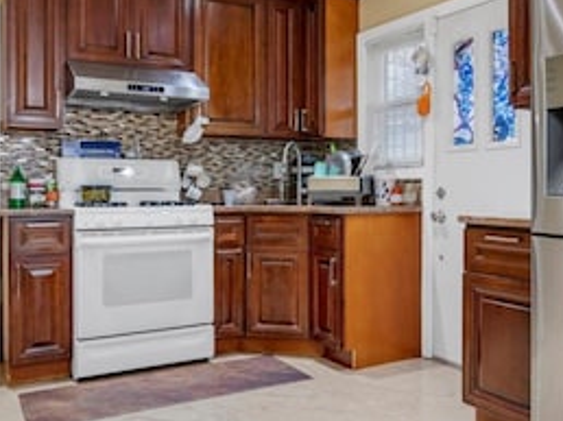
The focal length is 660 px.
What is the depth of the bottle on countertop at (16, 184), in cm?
369.8
